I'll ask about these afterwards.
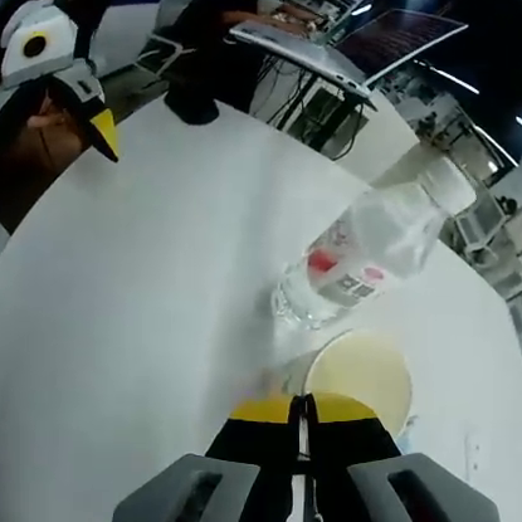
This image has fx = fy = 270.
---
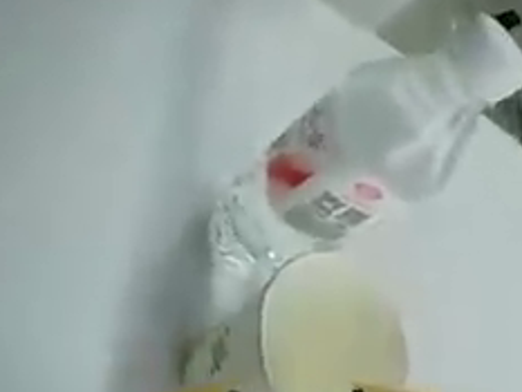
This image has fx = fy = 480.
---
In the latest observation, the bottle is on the right.
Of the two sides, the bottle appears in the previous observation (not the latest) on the right.
